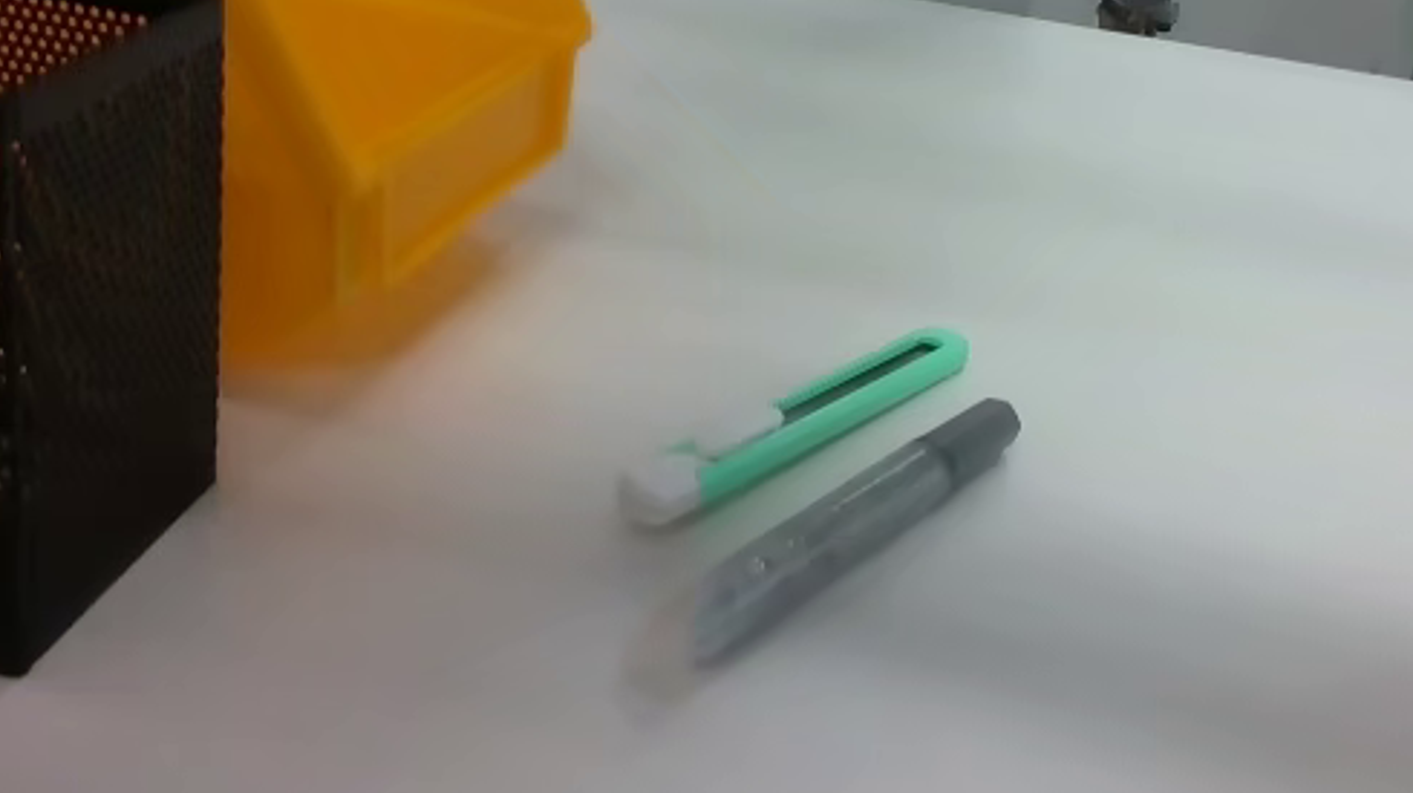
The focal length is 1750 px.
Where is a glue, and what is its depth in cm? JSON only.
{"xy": [860, 526], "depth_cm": 36.8}
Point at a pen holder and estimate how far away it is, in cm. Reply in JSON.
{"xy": [10, 295], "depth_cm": 28.3}
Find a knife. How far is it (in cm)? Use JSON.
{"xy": [800, 422], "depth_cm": 40.2}
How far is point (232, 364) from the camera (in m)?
0.419
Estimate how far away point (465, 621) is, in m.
0.339
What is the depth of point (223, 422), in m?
0.395
